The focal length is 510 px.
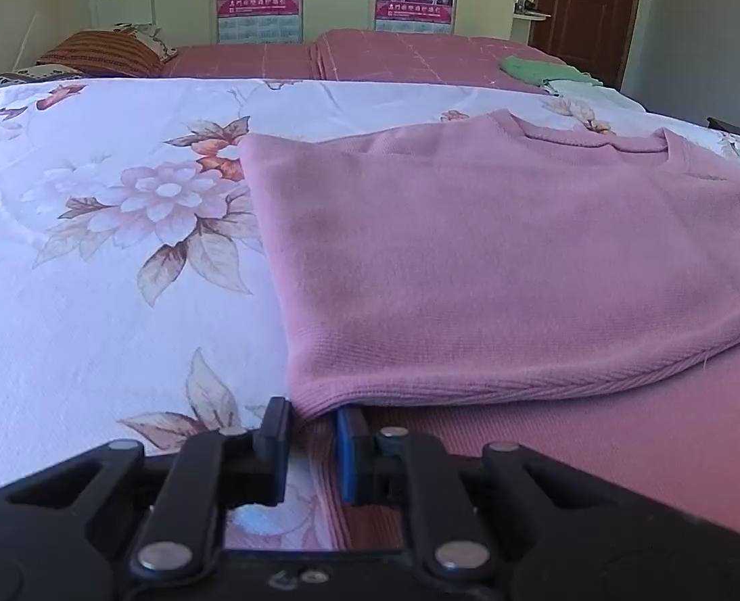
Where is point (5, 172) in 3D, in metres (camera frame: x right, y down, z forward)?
(-0.235, -0.084, 0.258)

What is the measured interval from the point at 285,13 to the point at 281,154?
2.218m

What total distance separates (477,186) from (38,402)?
0.234m

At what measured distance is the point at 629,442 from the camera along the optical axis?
157 millimetres

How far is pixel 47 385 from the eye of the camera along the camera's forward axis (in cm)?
15.4

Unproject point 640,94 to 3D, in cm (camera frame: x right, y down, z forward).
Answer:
(197.0, -144.2, 303.4)

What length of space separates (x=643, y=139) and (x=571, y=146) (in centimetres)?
10.1

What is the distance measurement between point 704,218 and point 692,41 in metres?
3.214

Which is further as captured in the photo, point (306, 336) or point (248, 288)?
point (248, 288)

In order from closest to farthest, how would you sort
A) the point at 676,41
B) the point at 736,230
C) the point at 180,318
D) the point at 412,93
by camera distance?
the point at 180,318
the point at 736,230
the point at 412,93
the point at 676,41

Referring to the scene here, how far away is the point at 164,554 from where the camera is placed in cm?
5.7

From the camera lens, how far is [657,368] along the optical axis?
0.177m

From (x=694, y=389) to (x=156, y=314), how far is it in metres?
0.222

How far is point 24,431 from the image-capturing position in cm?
13.8

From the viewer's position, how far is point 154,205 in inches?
9.62

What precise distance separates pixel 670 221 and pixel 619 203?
34 millimetres

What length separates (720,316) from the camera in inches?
7.92

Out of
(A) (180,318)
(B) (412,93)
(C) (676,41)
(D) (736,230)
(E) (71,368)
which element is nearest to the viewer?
(E) (71,368)

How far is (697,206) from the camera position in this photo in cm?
27.3

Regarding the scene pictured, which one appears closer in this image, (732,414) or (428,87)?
(732,414)

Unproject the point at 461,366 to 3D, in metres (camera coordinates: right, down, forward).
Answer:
(0.031, 0.022, 0.167)

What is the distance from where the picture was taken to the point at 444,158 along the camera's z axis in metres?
0.298

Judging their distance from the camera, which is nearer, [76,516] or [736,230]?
[76,516]
